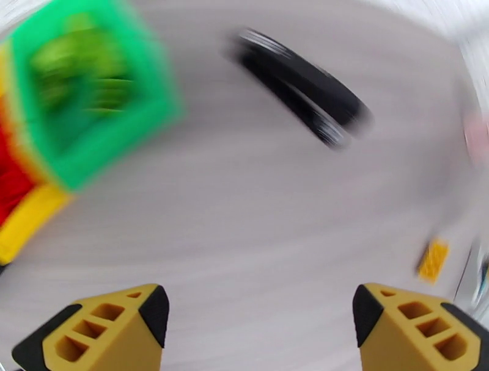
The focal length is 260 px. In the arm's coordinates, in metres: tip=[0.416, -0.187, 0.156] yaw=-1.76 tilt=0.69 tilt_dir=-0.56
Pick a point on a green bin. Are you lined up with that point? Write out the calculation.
Green bin: at (117, 149)
Spot straight below the gripper: (207, 260)
Error right in the image ≈ -0.084 m
Error up in the image ≈ 0.092 m
Image right, in the arm's axes = (cos(yaw), sin(yaw)) = (cos(-1.76), sin(-1.76)) = (-0.188, -0.982)
Image up, in the arm's axes = (-sin(yaw), cos(yaw)) = (0.982, -0.188)
Move = error right * image right + error up * image up = -0.084 * (-0.188, -0.982) + 0.092 * (0.982, -0.188) = (0.106, 0.065) m
Target = tip + move = (0.416, -0.187) + (0.106, 0.065) = (0.522, -0.122) m
Distance to move = sqrt(0.106^2 + 0.065^2) = 0.124 m
Lined up (within 0.02 m)? 0.124 >= 0.02, so no
